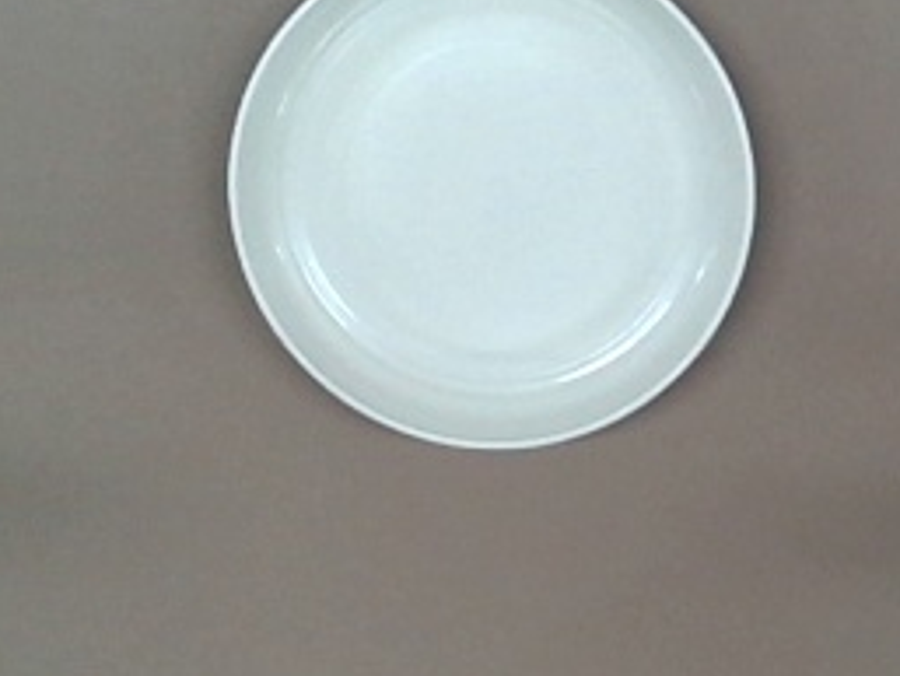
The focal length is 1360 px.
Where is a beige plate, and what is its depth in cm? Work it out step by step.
Location: (492, 190)
Edge pixels: (225, 190), (758, 190)
Apparent size = 758 - 225 = 533 px
Real size ≈ 20.1 cm
Distance = focal length * real size / apparent size = 1360 * 20.1 / 533 = 51.3 cm
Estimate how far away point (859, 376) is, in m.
0.561
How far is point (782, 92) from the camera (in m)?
0.528
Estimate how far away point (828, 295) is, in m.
0.551
